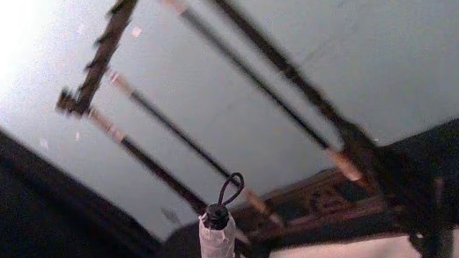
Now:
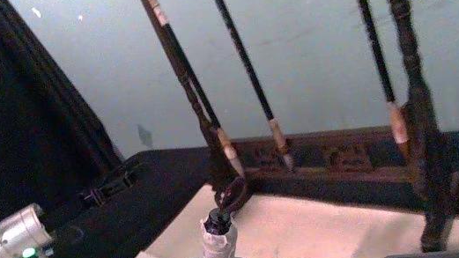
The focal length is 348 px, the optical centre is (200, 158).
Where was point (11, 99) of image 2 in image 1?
[45, 225]
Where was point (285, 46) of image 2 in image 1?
[248, 104]
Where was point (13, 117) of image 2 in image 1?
[52, 240]
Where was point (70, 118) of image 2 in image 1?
[102, 222]
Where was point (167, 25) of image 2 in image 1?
[124, 139]
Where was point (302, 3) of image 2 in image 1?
hidden
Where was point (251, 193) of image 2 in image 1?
[269, 251]
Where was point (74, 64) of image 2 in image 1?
[89, 174]
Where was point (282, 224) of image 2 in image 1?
out of view
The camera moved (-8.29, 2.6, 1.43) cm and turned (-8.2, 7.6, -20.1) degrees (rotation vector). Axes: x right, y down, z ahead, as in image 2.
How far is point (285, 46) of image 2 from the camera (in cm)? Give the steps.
In image 1: (248, 104)
Lens distortion: small
Without the rotation = (248, 104) rotated by (8.2, -7.6, 20.1) degrees = (228, 66)
Disparity in x = 228 − 285 = -57 px
Pixels from centre = 228 − 200 = 28 px
Depth = (focal length × move right − pixels from centre × move ahead) / disparity = (348 × (-8.29) − 28 × 1.43) / (-57) = (-2884.92 − 40.04) / (-57) = -2924.96 / (-57) = 51.3 cm
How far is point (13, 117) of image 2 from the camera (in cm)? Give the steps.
In image 1: (52, 240)
Lens distortion: small
Without the rotation = (52, 240) rotated by (8.2, -7.6, 20.1) degrees = (-15, 127)
Disparity in x = -15 − 13 = -28 px
Pixels from centre = -15 − 200 = -215 px
Depth = (focal length × move right − pixels from centre × move ahead) / disparity = (348 × (-8.29) − (-215) × 1.43) / (-28) = (-2884.92 − (-307.45)) / (-28) = -2577.47 / (-28) = 92.1 cm
